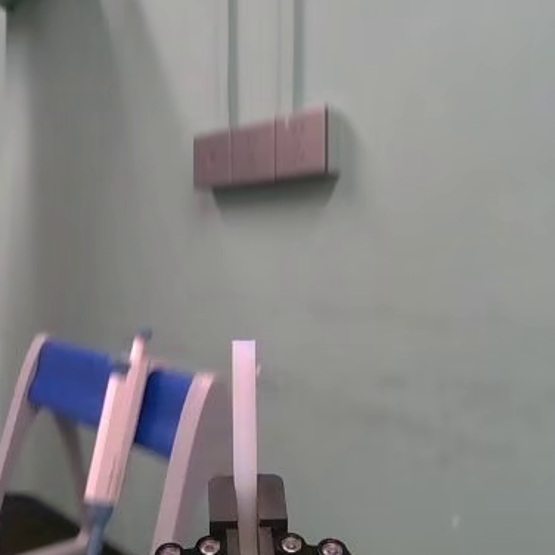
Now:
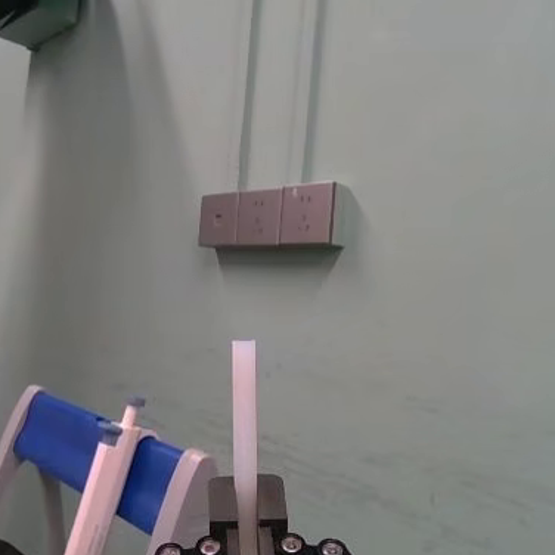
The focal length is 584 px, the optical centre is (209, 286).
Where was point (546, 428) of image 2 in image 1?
out of view
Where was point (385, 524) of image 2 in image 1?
[401, 443]
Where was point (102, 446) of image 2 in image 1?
[113, 382]
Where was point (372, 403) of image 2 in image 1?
[380, 327]
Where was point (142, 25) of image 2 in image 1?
out of view
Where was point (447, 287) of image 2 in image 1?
[448, 202]
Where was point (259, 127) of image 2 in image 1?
[245, 61]
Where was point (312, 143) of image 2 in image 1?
[300, 71]
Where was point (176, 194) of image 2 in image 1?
[167, 139]
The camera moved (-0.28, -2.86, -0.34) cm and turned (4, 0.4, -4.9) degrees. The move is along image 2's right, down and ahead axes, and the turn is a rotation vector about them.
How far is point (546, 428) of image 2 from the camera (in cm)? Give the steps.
Match in image 1: out of view, so can't triangulate
Estimated depth ≈ 60.6 cm
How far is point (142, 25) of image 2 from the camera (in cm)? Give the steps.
Match in image 1: out of view, so can't triangulate
Estimated depth ≈ 119.5 cm
